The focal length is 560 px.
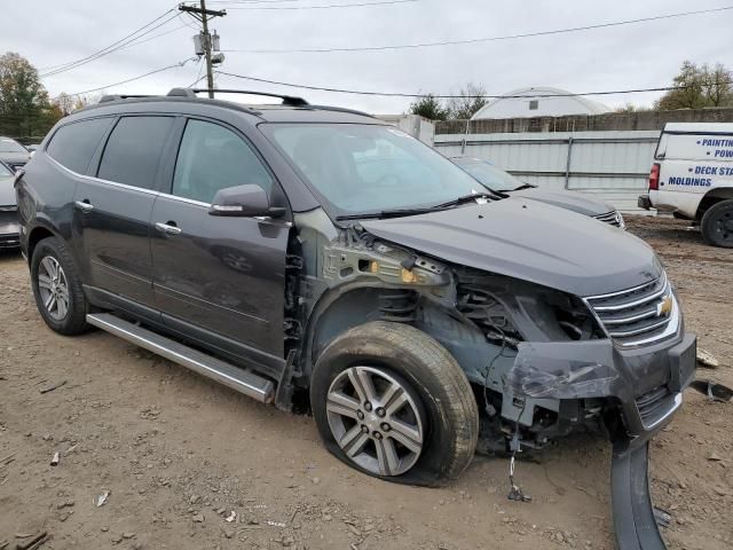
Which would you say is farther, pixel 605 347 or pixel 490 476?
pixel 490 476

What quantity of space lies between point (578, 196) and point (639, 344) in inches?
216

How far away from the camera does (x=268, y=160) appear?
10.2ft

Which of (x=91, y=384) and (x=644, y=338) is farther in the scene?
(x=91, y=384)

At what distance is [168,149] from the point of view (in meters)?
3.61

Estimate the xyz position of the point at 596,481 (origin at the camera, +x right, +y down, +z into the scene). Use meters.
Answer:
(1.17, 1.06, 2.88)

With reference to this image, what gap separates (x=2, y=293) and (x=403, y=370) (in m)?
5.41

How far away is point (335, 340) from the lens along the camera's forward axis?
285cm

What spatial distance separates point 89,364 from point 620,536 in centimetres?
367

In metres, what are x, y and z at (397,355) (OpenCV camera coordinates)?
(0.15, 0.37, 2.60)

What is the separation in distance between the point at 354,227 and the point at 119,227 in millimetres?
1853

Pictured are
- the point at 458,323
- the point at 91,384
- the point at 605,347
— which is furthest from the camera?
the point at 91,384

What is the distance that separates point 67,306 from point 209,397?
169 centimetres

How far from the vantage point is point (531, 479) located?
2893 millimetres

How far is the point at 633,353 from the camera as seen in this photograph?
2449mm

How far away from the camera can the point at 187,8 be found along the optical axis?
27.1 meters

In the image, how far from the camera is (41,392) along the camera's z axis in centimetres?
380

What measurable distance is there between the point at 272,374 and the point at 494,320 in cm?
129

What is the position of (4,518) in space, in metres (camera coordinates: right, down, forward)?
(-1.65, 1.11, 2.56)

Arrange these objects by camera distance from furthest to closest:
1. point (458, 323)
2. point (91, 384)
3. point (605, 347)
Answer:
point (91, 384), point (458, 323), point (605, 347)

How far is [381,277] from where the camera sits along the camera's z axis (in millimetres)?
2691

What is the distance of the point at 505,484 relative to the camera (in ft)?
9.31

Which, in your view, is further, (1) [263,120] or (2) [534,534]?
(1) [263,120]
